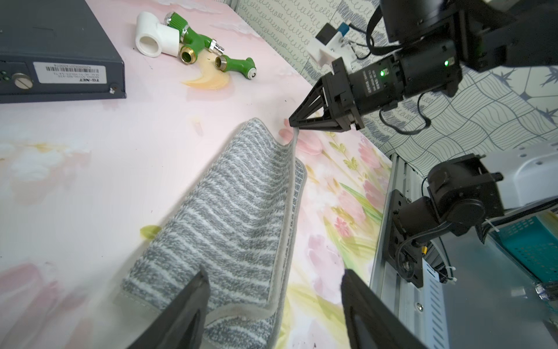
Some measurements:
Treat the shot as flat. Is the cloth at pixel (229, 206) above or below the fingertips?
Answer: Above
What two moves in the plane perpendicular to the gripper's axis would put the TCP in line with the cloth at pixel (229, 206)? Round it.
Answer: 5 cm to the left, then 4 cm down
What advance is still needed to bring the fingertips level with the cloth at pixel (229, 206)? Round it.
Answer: About 11 cm
